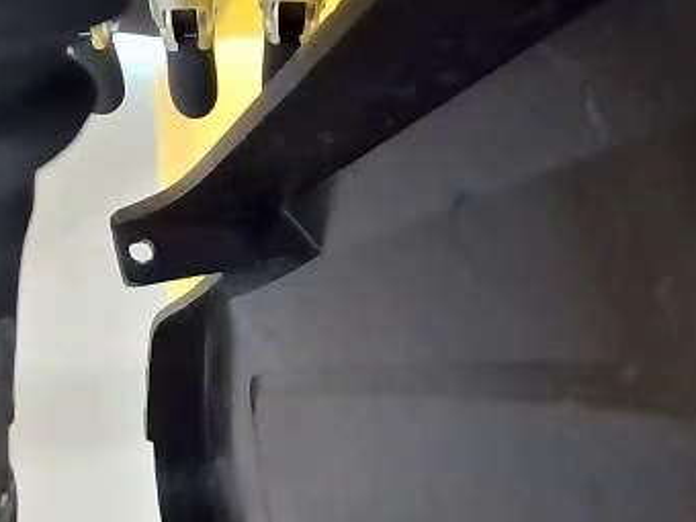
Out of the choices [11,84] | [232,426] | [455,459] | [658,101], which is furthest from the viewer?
[232,426]

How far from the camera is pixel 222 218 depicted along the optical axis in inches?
7.22

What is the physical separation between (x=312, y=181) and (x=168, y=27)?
0.06 metres

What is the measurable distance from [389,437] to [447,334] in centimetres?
4.1

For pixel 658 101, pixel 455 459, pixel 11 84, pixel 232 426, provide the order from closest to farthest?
pixel 11 84
pixel 658 101
pixel 455 459
pixel 232 426

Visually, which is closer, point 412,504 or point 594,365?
point 594,365

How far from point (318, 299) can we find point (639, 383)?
102 millimetres

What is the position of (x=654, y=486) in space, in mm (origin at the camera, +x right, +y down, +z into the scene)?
(54, 40, 129)

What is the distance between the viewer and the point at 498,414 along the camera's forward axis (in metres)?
0.16

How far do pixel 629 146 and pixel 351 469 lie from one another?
0.13 m

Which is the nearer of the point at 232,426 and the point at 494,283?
the point at 494,283

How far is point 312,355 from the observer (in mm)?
219

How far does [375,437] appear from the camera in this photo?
19.6 cm

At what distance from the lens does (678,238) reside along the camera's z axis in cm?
11.8

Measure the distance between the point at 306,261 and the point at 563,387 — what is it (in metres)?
0.09

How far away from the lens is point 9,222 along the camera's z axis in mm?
65

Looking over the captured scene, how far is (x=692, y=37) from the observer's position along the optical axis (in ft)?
0.36

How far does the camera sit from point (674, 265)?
0.12 metres

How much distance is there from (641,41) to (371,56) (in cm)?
4.5

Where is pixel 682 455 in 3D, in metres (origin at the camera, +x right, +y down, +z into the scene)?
(0.056, 0.033, 0.124)

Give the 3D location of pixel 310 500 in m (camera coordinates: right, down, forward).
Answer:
(-0.014, 0.084, 0.235)

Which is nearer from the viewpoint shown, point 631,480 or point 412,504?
point 631,480

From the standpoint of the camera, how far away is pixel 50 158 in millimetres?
63
